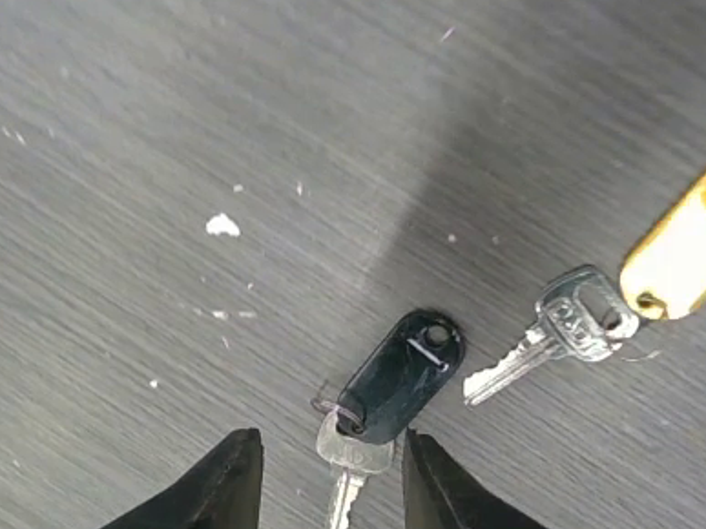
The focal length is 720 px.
From the wrist camera's view, if the gripper slides left, is it moving away from or toward the small silver key at (566, 329)?
away from

Would you disagree or agree with calling it a mistake to say the small silver key at (566, 329) is right of the gripper from the camera's view?
disagree

